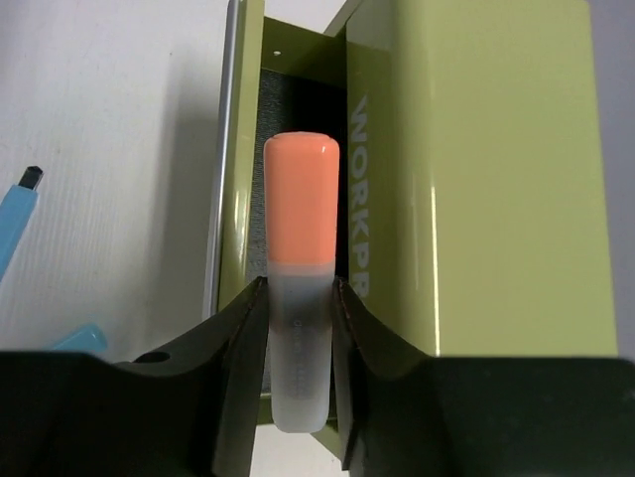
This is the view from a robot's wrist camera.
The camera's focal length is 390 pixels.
Input: If I wanted my jaws lined up with the olive tool chest at (496,179), how far would I slide sideways? Use metres. Reply in plain English.
Output: The lateral move that lines the hand up with the olive tool chest at (496,179) is 0.095 m to the right.
Input: If I'm looking through this camera, how far away is the olive tool chest at (496,179)? Use metres. Reply in plain English.
Output: The depth of the olive tool chest at (496,179) is 0.192 m.
Input: Along the direction of approach, how far does the open drawer at (243,149) lie ahead of the tips? Use metres. Reply in plain English.
Output: Depth-wise, along the approach, the open drawer at (243,149) lies in front of the fingers by 0.088 m.
Input: Before grasping the open drawer at (243,149), should you move the gripper right? Answer yes or no.
Output: No
Input: How distant is the orange-capped marker at (301,199) from the gripper fingertips? Use metres. Reply in plain English.
Output: From the end effector fingertips to the orange-capped marker at (301,199) it is 0.042 m.
